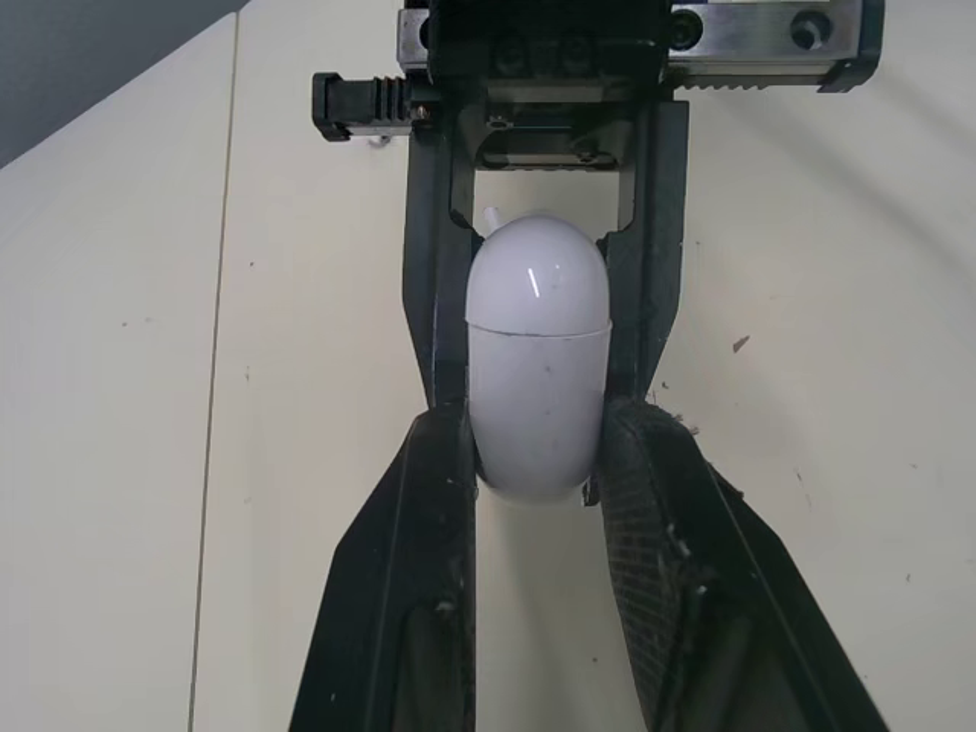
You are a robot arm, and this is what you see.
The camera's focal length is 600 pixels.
Along its longest axis, how long is the case? No need to be exact. Not visible? Then just say "can't see it".
about 4 centimetres
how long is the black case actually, not in the image
No need to be exact. Not visible? Then just say "can't see it".
can't see it
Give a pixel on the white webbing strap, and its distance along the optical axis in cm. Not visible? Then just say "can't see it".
can't see it
